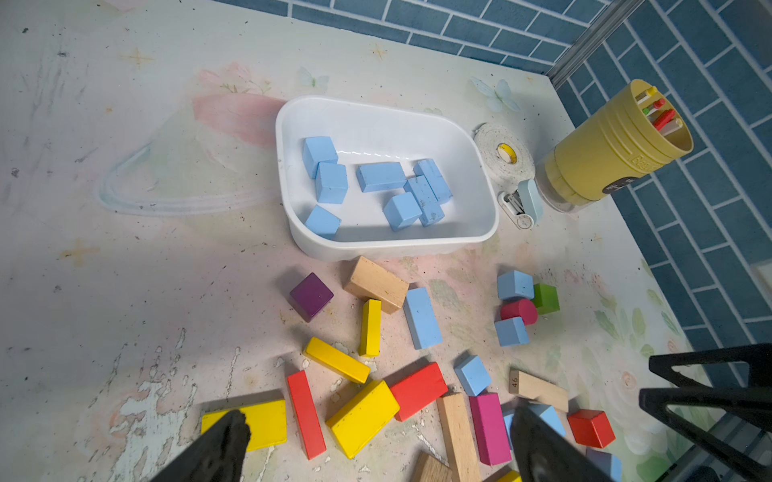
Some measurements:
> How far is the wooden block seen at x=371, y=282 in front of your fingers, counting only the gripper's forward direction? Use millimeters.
171mm
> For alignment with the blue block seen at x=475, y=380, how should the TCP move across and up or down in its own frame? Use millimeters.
106mm right and 154mm down
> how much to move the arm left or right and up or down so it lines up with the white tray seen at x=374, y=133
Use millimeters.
4mm left and 65mm up
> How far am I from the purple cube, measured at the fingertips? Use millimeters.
165mm
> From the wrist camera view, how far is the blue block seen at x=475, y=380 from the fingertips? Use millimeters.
235mm
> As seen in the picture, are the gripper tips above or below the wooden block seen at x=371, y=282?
below
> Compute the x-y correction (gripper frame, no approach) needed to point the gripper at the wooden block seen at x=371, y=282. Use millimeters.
6mm left and 56mm down
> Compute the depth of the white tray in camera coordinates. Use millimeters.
342mm
